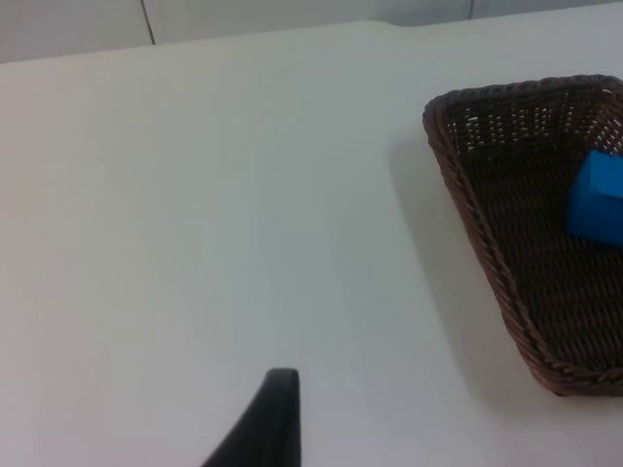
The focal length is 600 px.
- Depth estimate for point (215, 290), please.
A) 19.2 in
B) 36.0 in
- A
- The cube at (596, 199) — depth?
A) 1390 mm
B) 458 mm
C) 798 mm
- B
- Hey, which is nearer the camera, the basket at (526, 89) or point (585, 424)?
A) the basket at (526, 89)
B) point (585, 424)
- B
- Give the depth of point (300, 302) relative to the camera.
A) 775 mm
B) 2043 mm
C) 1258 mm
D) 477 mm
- D
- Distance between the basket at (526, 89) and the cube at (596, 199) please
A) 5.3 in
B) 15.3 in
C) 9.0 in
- A
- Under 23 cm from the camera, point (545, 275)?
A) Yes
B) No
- B
